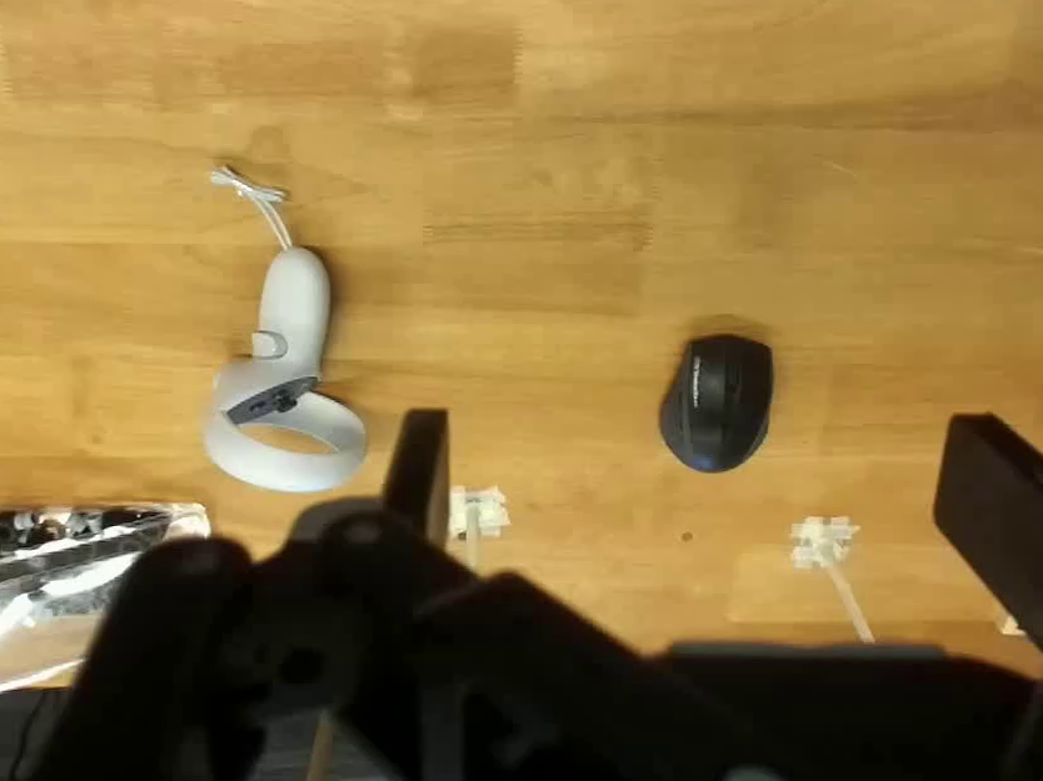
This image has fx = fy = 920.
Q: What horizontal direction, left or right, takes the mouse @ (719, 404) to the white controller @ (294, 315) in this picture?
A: left
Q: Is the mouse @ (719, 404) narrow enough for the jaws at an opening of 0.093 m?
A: yes
